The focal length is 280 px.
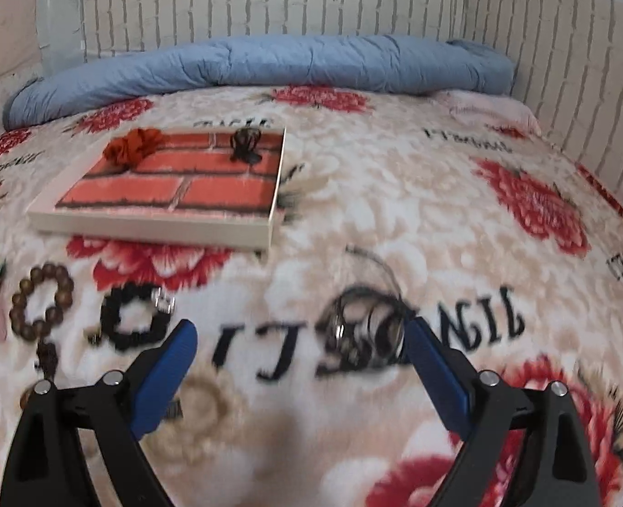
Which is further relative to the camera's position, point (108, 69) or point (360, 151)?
point (108, 69)

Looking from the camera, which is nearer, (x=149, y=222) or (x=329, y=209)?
(x=149, y=222)

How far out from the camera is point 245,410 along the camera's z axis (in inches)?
6.12

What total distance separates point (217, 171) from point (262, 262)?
0.578 feet

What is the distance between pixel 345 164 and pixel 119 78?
31.61 inches

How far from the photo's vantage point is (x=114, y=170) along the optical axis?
34.3 cm

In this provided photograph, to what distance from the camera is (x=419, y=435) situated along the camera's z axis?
145 mm

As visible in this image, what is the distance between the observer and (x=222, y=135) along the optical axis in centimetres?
40.7

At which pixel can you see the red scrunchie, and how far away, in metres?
(135,148), 0.327 metres

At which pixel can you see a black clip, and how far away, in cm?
[247, 144], 37.0 cm

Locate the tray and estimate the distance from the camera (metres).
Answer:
[153, 222], 0.230 metres

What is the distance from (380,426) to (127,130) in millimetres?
659

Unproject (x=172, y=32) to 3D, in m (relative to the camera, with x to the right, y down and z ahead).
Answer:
(-0.592, -0.948, 0.821)

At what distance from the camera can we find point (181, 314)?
205mm

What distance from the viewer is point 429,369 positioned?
92 millimetres

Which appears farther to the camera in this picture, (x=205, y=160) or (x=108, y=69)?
(x=108, y=69)

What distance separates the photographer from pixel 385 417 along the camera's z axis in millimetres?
157

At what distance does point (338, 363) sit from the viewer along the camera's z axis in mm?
186

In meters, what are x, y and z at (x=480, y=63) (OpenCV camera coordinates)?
(0.576, -0.622, 0.654)

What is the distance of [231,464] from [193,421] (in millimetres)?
37
